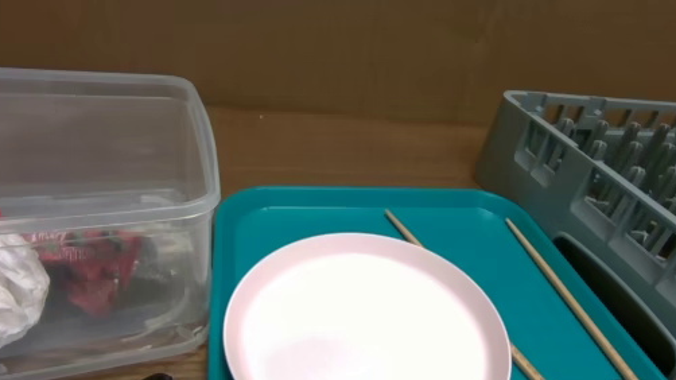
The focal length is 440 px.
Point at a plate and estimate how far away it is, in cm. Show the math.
Position in the image: (369, 356)
Edge pixels: (225, 348), (509, 348)
Size in the image = 509 - 225 = 284 px
Physical size: about 18.0 cm
Depth = focal length * physical size / size in the image = 440 * 18.0 / 284 = 27.9 cm
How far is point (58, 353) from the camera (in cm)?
24.4
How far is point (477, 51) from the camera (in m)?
0.59
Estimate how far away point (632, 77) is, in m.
0.68
